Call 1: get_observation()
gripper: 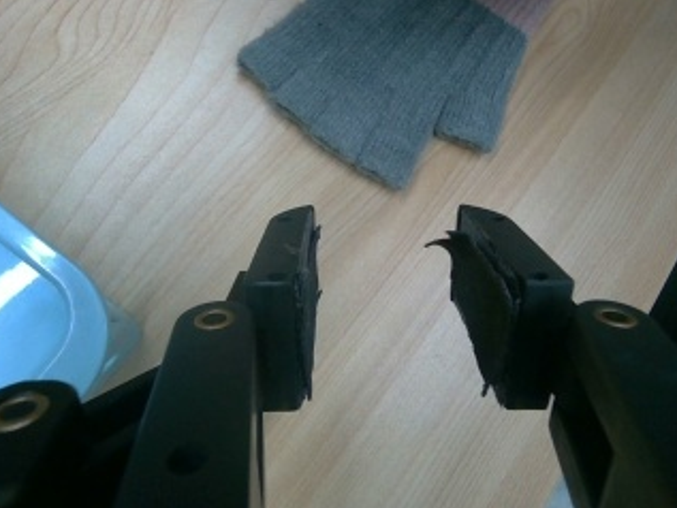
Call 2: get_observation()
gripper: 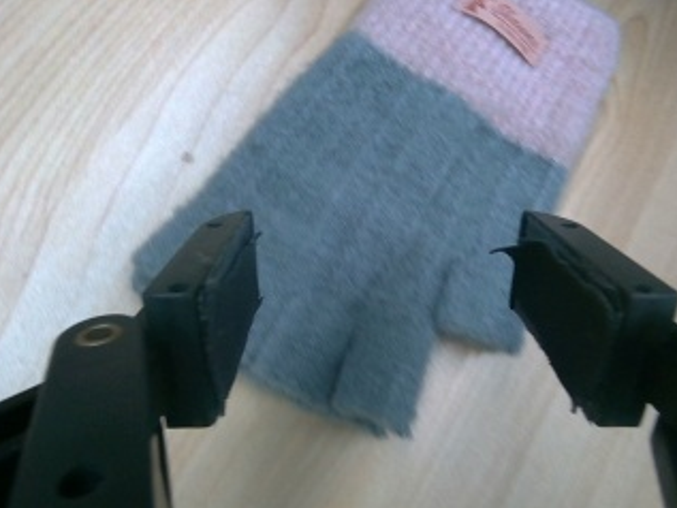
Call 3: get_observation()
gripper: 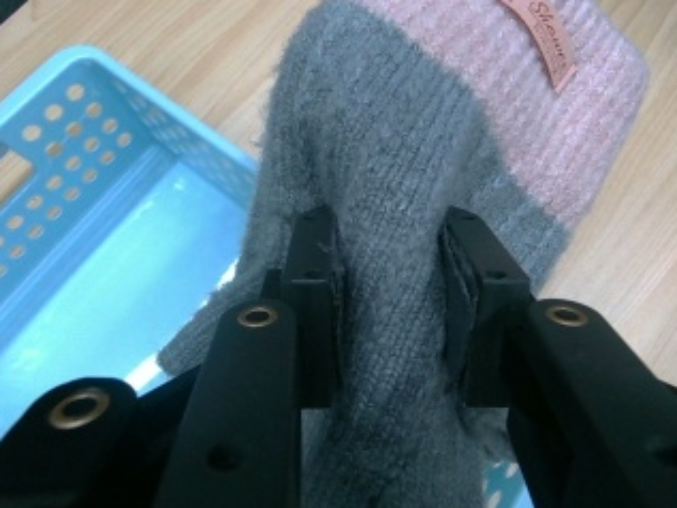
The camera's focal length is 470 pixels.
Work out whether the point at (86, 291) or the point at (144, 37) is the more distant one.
The point at (144, 37)
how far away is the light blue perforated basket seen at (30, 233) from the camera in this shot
Roughly 28.0 centimeters
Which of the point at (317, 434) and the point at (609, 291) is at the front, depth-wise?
The point at (317, 434)
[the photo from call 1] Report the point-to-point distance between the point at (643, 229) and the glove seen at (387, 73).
Roughly 14.8 centimeters
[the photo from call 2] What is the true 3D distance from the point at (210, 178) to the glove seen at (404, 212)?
Roughly 6.7 centimeters
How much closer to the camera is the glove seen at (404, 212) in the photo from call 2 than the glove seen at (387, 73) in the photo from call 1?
5.4 centimeters
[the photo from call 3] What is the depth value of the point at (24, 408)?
Roughly 27.4 centimeters
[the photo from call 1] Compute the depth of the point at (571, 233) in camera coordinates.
Roughly 21.7 centimeters
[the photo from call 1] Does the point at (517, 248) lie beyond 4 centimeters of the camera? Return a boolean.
True
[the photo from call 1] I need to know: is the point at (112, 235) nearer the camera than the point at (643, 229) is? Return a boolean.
True
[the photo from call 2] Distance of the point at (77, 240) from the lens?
Roughly 15.2 centimeters
